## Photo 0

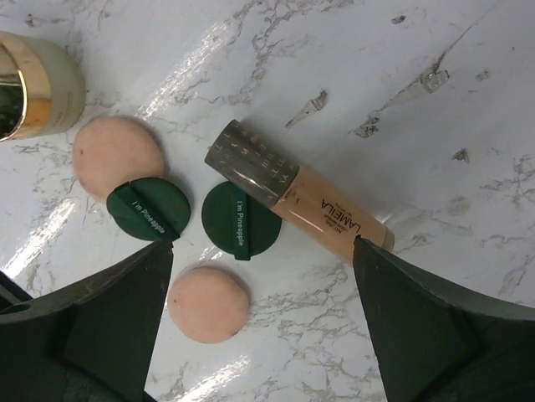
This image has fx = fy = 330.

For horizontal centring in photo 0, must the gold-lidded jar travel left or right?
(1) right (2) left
(1) right
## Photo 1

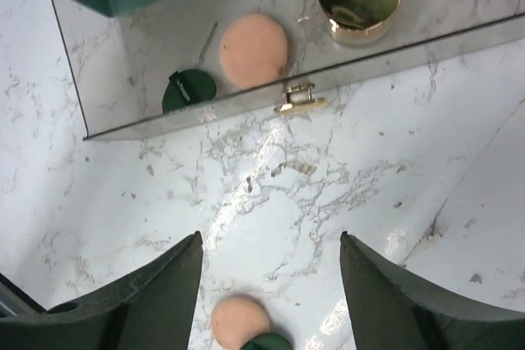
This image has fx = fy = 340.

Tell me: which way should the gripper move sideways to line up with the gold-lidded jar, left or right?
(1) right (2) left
(1) right
